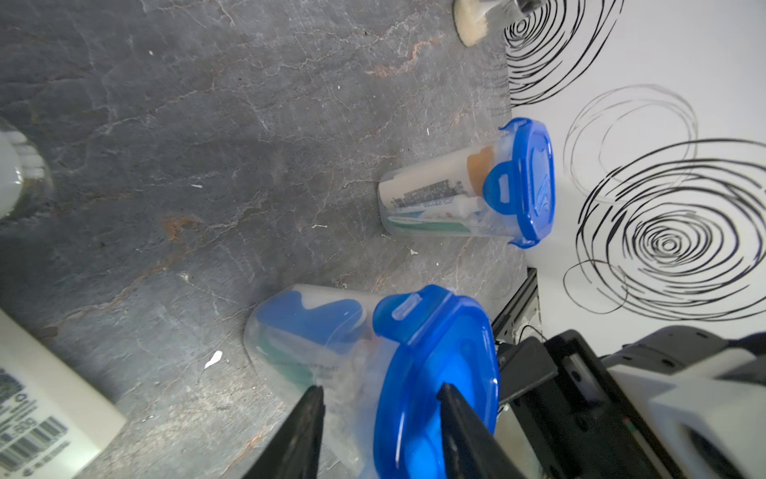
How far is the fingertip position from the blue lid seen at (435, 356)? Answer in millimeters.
23

